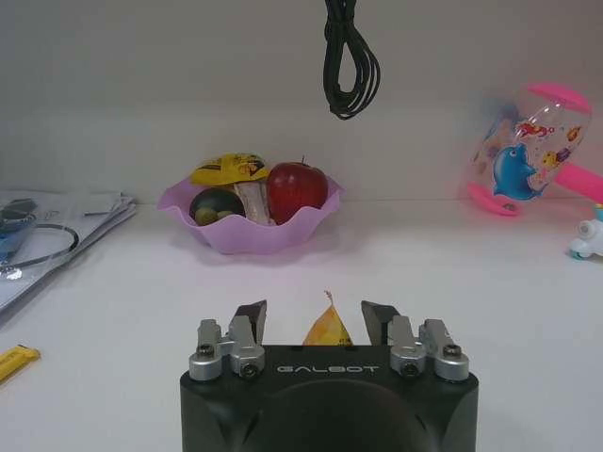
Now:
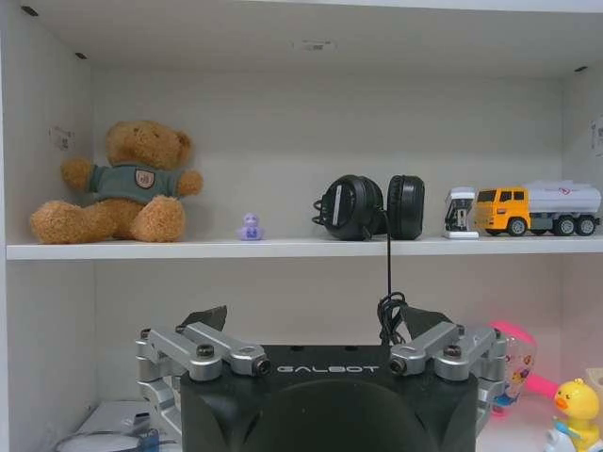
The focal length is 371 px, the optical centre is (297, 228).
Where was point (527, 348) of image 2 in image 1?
[576, 118]
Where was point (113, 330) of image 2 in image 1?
out of view
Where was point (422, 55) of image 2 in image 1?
out of view
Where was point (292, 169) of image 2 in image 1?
out of view
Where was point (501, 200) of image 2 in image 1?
out of view
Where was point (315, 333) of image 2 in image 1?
[264, 104]
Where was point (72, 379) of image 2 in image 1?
out of view
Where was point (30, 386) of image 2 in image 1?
out of view
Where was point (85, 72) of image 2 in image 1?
out of view
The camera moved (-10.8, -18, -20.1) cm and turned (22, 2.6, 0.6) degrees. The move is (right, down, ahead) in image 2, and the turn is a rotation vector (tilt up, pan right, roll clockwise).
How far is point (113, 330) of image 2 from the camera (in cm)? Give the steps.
In image 1: out of view, so can't triangulate
Estimated depth ~ 72.1 cm
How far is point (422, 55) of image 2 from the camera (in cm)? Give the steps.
In image 1: out of view, so can't triangulate
Estimated depth ~ 64.9 cm
